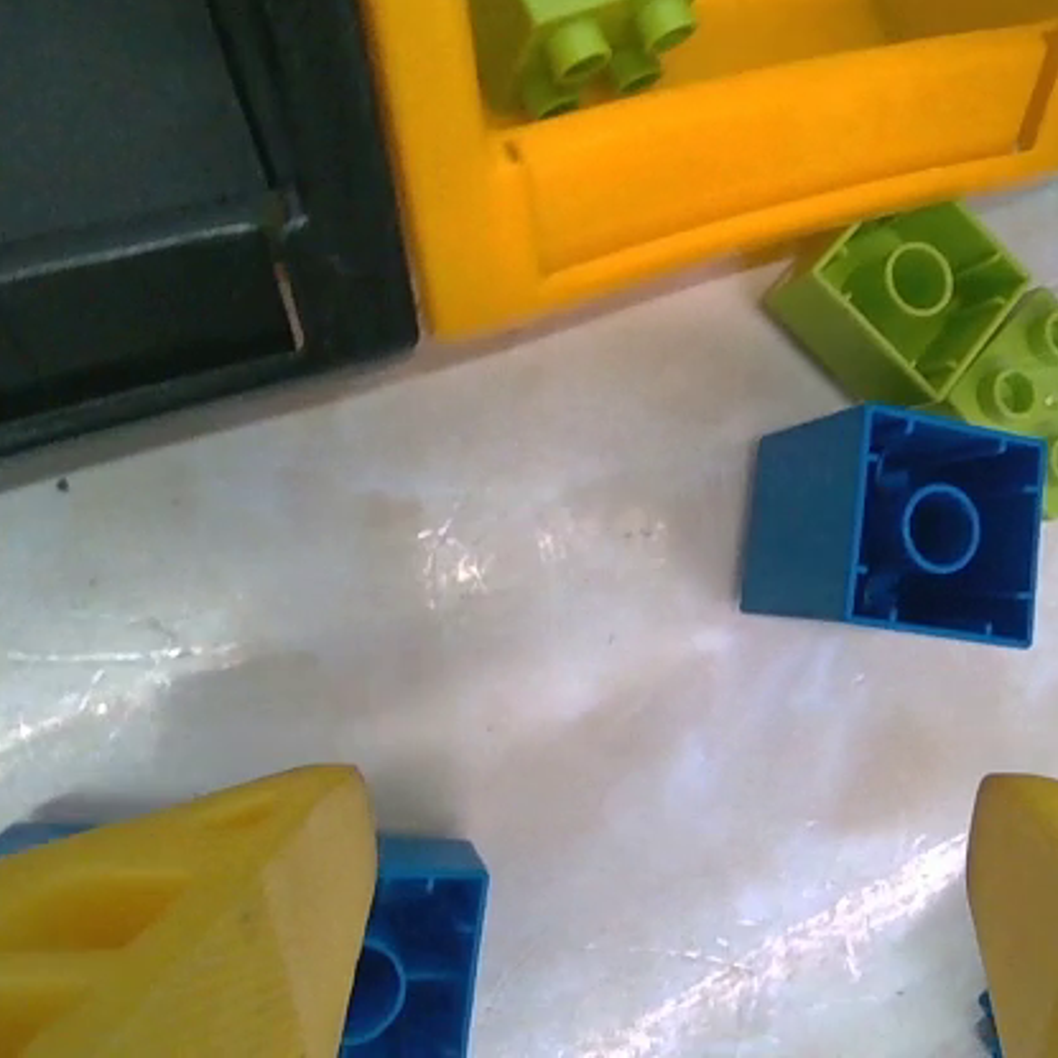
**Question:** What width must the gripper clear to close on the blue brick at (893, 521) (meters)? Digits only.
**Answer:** 0.031

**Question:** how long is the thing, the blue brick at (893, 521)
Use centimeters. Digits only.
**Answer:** 4.7

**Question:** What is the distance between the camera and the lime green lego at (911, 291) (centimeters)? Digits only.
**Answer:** 18.1

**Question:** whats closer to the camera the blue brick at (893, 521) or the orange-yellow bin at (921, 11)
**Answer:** blue brick

